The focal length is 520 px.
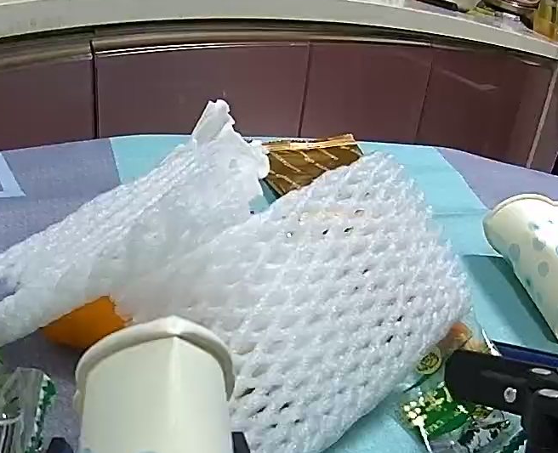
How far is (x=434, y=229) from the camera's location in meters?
0.19

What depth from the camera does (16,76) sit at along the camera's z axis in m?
0.51

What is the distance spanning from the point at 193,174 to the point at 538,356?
0.490ft

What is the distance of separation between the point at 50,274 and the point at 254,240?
6.7 centimetres

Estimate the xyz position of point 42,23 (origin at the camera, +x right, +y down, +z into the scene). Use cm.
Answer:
(-23.9, -23.1, 49.8)

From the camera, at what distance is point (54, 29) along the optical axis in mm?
509

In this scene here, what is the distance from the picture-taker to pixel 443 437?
0.596ft

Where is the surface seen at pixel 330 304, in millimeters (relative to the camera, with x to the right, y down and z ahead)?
(16, 24, 164)

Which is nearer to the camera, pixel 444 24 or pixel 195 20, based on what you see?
pixel 195 20

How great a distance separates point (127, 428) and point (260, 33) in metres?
0.68

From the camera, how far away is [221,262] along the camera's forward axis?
0.520ft

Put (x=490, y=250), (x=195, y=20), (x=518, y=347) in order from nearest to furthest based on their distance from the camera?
(x=518, y=347), (x=490, y=250), (x=195, y=20)

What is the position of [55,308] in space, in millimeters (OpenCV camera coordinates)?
(-72, 26, 156)

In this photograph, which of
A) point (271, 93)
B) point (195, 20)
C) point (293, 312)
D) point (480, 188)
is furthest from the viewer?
point (271, 93)

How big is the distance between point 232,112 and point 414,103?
0.44 m

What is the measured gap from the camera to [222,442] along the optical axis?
0.10 metres

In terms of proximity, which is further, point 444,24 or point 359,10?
point 444,24

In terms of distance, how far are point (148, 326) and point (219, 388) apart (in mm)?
21

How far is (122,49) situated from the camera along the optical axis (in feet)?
1.90

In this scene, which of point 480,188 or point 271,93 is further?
point 271,93

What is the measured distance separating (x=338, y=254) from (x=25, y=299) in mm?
104

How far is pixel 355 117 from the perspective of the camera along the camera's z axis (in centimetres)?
89.9

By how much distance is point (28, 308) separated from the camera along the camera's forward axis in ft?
0.51
